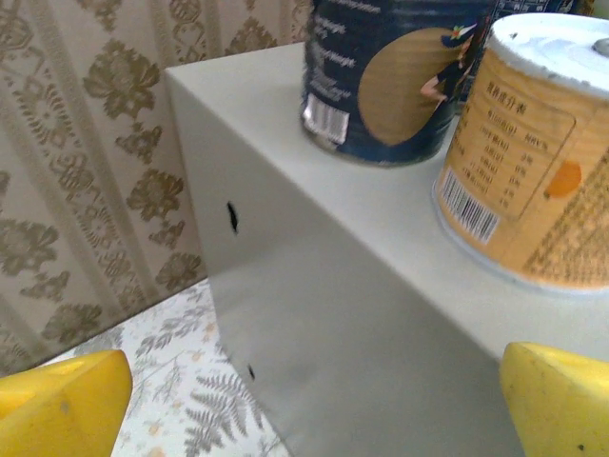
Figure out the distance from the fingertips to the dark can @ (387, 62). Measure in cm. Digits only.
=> 10.4
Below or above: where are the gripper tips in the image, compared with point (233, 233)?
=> below
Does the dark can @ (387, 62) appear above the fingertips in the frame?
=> yes
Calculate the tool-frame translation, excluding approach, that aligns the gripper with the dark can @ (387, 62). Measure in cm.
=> 2.6 right / 6.8 up
